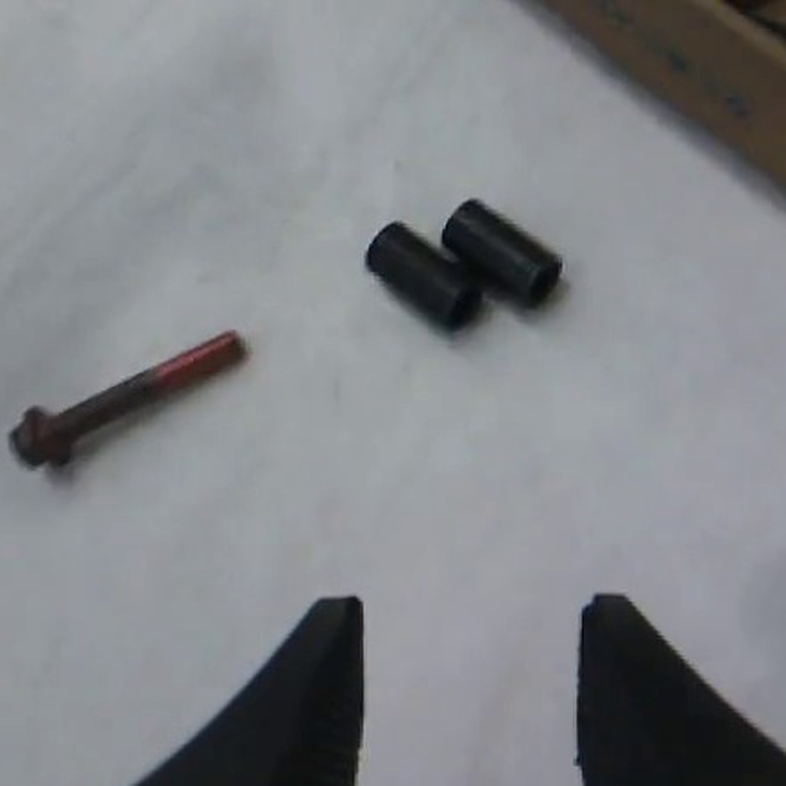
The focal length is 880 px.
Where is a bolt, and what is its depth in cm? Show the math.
Position in the image: (45, 437)
Edges: (14, 449), (240, 361)
Size in pixels = √((240 − 14)² + (449 − 361)²) = 243 px
True size ≈ 7.2 cm
Distance from the camera = focal length × true size / size in pixels = 880 × 7.2 / 243 = 26.1 cm
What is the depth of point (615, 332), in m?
0.249
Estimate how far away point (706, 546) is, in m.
0.229
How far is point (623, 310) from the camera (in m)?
0.250
